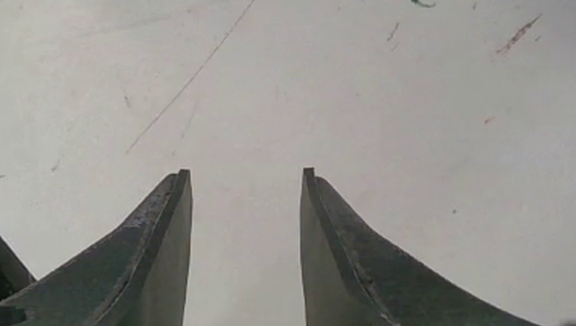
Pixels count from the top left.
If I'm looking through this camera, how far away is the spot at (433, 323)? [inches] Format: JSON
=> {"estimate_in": 2.9}
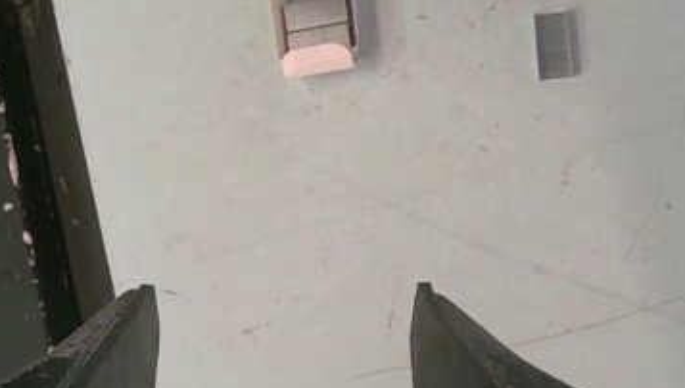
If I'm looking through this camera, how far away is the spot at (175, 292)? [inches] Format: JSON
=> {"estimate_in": 13.8}
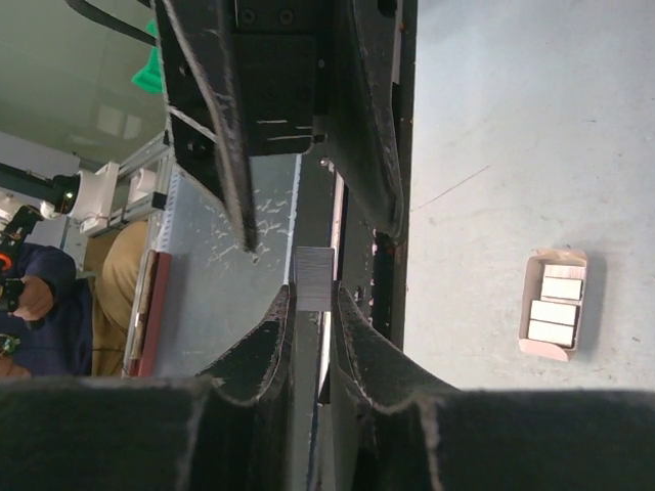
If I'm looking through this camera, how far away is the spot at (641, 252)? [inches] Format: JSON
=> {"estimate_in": 9.9}
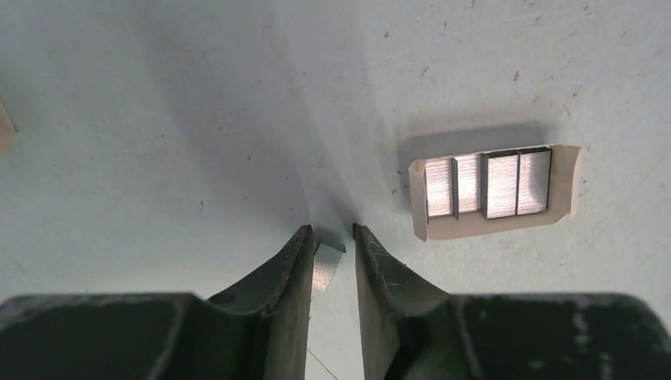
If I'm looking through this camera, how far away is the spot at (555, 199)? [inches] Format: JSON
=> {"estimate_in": 5.4}
